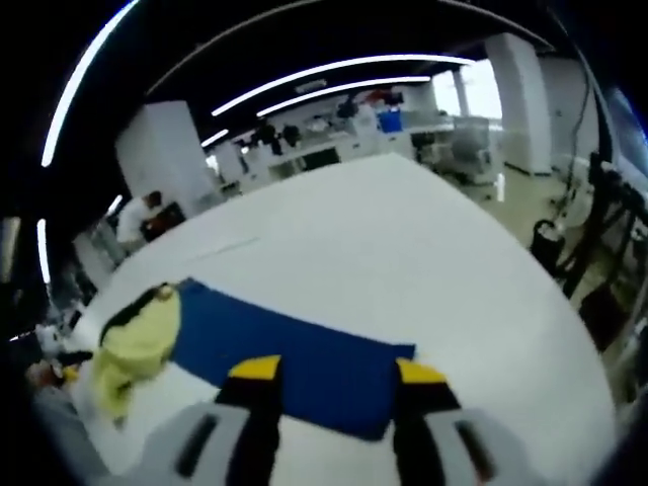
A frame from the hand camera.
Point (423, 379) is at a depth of 8.5 centimetres.
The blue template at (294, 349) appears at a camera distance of 20.3 centimetres.
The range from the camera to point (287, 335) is 22.1 centimetres.
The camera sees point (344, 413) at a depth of 13.7 centimetres.
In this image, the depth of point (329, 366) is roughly 17.8 centimetres.
